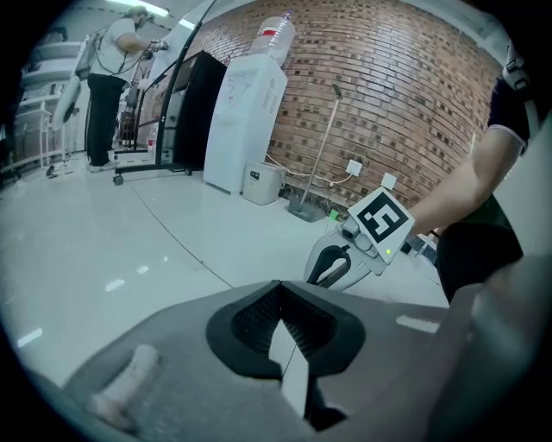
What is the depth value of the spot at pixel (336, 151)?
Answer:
About 30.6 inches.
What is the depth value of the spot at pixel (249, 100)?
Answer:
About 20.9 inches.
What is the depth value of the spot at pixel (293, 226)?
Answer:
About 24.4 inches.
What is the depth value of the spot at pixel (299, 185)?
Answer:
About 37.3 inches.
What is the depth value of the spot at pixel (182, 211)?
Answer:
About 18.3 inches.
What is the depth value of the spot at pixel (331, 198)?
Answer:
About 34.9 inches.
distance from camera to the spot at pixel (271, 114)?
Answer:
Around 27.5 inches.
